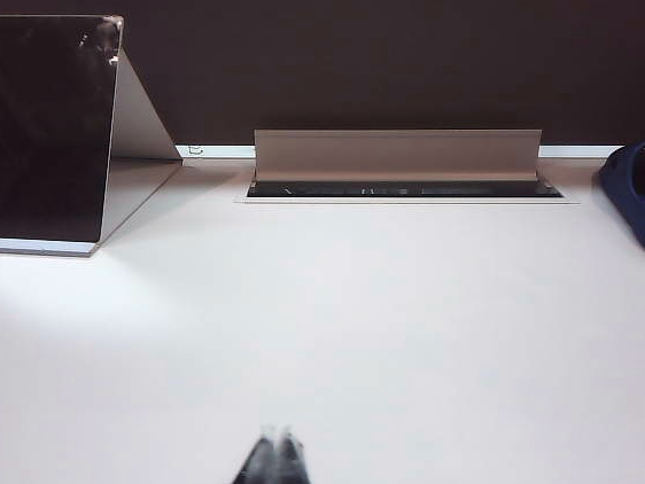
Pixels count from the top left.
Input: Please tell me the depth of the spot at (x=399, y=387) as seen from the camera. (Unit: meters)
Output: 0.332 meters
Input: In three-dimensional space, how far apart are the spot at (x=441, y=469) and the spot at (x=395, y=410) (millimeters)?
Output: 47 millimeters
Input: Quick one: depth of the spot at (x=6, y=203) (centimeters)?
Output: 51.4 centimeters
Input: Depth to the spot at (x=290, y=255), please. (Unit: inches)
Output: 19.4 inches
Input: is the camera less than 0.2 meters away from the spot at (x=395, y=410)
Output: No
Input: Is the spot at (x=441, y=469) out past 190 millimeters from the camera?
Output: Yes
